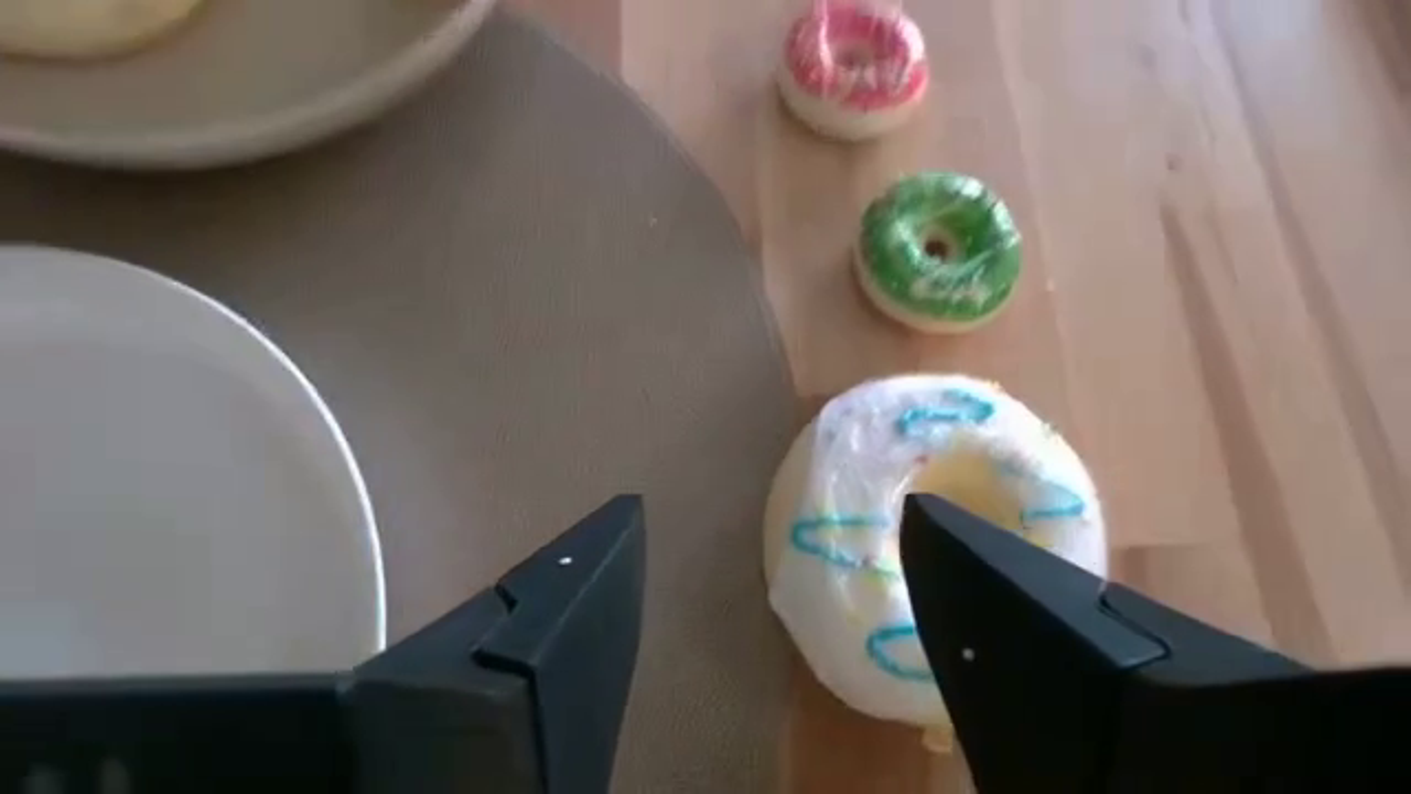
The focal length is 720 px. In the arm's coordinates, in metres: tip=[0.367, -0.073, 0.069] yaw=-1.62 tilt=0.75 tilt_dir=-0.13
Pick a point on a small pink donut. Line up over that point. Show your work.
Small pink donut: pixel (854, 73)
Going straight down, the gripper lands at: (739, 582)
Gap right in the picture ≈ 0.034 m
Gap up in the picture ≈ 0.149 m
Picture right, in the arm's axes = (cos(yaw), sin(yaw)) = (cos(-1.62), sin(-1.62)) = (-0.049, -0.999)
Picture up, in the arm's axes = (-sin(yaw), cos(yaw)) = (0.999, -0.049)
Move = gap right × picture right + gap up × picture up = 0.034 × (-0.049, -0.999) + 0.149 × (0.999, -0.049) = (0.147, -0.041) m
Target = tip + move = (0.367, -0.073) + (0.147, -0.041) = (0.514, -0.114) m
Length of the move = √(0.147² + (-0.041)²) = 0.153 m
Lined up already (within 0.02 m)? 0.153 ≥ 0.02, so no
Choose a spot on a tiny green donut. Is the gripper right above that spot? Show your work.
Tiny green donut: pixel (938, 241)
Going straight down, the gripper lands at: (739, 582)
Gap right in the picture ≈ 0.055 m
Gap up in the picture ≈ 0.093 m
Picture right, in the arm's axes = (cos(yaw), sin(yaw)) = (cos(-1.62), sin(-1.62)) = (-0.049, -0.999)
Picture up, in the arm's axes = (-sin(yaw), cos(yaw)) = (0.999, -0.049)
Move = gap right × picture right + gap up × picture up = 0.055 × (-0.049, -0.999) + 0.093 × (0.999, -0.049) = (0.090, -0.060) m
Target = tip + move = (0.367, -0.073) + (0.090, -0.060) = (0.457, -0.133) m
Length of the move = √(0.090² + (-0.060)²) = 0.108 m
Lined up (within 0.02 m)? 0.108 ≥ 0.02, so no
